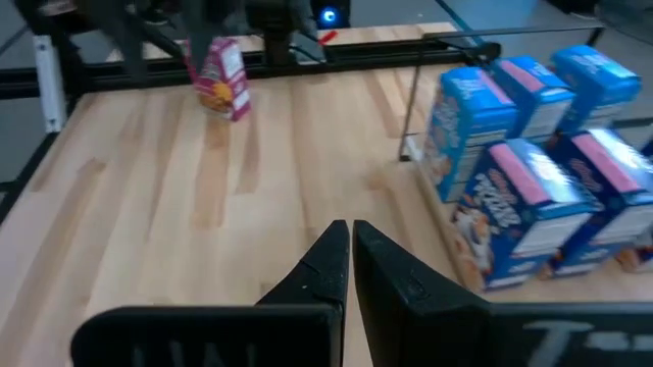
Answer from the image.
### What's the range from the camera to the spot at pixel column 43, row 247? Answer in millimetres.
384

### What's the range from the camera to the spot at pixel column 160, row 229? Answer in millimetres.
400

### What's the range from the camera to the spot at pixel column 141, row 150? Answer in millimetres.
495

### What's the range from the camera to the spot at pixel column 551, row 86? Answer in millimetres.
292

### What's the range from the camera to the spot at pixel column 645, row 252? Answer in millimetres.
289

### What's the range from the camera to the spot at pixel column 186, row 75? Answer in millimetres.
609

